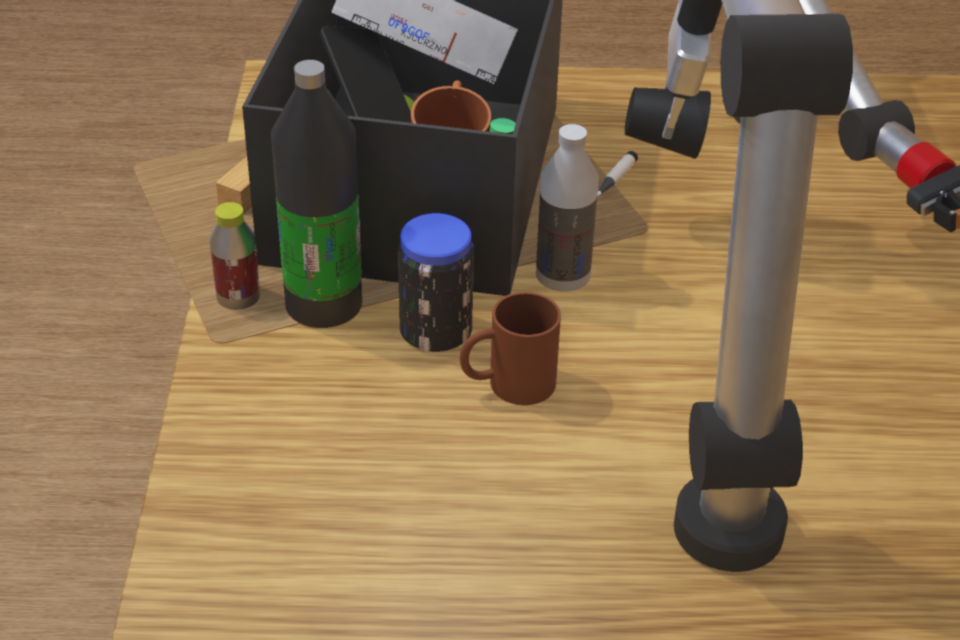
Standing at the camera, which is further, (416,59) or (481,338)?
(416,59)

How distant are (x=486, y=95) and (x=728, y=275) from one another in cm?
80.5

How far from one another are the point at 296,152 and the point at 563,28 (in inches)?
79.96

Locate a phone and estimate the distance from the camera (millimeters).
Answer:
(365, 74), 1796 millimeters

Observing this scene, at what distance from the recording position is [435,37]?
182.5 centimetres

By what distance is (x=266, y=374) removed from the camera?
1677mm

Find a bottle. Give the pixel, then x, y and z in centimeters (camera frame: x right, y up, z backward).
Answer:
[567, 214], at (9.7, 11.7, -171.9)

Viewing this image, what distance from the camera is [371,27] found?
1.820m

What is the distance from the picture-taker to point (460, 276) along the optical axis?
1.644 metres

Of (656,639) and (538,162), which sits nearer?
(656,639)

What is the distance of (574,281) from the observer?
5.856ft

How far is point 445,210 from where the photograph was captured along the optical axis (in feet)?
5.632

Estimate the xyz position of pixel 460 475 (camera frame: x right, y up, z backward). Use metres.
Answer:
(-0.020, -0.158, -1.569)

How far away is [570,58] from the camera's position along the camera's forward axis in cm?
342.0

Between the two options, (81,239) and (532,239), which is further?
(81,239)

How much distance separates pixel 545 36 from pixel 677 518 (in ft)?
2.039

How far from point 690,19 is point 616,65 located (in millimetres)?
1749

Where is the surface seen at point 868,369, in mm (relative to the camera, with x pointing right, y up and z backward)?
(427, -54, -1701)

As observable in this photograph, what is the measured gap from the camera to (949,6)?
11.897 feet
